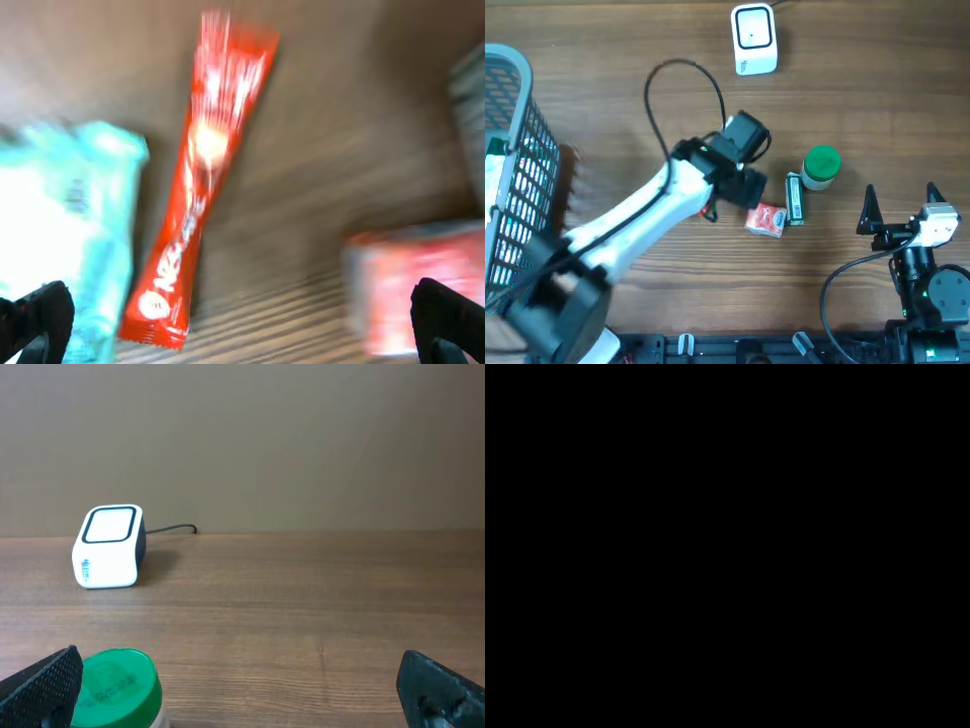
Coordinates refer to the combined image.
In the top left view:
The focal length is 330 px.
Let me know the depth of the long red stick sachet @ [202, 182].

approximately 0.159 meters

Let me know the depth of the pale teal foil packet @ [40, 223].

approximately 0.164 meters

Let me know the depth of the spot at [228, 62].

approximately 0.146 meters

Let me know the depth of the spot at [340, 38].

approximately 0.153 meters

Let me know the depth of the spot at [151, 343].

approximately 0.173 meters

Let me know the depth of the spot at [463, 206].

approximately 0.163 meters

